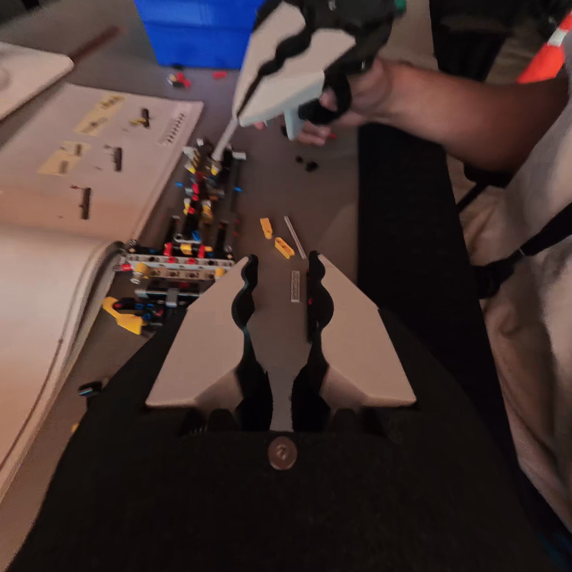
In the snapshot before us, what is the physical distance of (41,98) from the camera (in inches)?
12.85

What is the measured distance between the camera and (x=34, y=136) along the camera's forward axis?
0.287 m

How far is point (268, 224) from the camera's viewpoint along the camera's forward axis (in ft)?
0.814

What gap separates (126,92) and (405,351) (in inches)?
19.16

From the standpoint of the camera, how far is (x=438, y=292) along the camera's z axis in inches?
8.07

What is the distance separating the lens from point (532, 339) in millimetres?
208

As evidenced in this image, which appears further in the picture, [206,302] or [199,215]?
[199,215]

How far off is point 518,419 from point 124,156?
48.9cm

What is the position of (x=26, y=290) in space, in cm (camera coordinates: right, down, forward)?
(-19.6, 0.3, 18.1)

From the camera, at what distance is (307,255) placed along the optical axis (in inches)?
9.57

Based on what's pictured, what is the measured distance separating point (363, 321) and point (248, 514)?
0.065 metres

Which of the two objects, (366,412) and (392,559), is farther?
(366,412)

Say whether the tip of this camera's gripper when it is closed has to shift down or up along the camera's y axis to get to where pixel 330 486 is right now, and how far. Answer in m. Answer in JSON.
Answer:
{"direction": "down", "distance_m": 0.052}

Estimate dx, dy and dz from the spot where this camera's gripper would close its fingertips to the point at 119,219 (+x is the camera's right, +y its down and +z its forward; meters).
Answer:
(-0.167, -0.052, 0.088)

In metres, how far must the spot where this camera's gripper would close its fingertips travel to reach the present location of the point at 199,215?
0.121

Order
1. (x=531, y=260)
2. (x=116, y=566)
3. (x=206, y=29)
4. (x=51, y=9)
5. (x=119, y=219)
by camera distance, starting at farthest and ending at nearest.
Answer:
1. (x=51, y=9)
2. (x=206, y=29)
3. (x=119, y=219)
4. (x=531, y=260)
5. (x=116, y=566)

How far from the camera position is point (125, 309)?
0.590ft

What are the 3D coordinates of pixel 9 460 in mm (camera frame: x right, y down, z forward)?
(-176, 111, 153)

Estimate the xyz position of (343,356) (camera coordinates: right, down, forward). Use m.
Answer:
(0.018, 0.022, 0.076)

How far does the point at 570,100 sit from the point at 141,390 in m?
0.386

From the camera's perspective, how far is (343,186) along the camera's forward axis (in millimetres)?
292

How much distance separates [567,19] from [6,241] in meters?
2.409

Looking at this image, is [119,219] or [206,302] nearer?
[206,302]

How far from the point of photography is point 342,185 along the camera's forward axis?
0.294 meters

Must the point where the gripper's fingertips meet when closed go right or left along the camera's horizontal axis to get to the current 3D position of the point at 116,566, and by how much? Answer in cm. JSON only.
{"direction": "left", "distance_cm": 2.6}

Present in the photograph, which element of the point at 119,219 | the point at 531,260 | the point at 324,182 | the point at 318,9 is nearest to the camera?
the point at 318,9

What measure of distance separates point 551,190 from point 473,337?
0.130 m
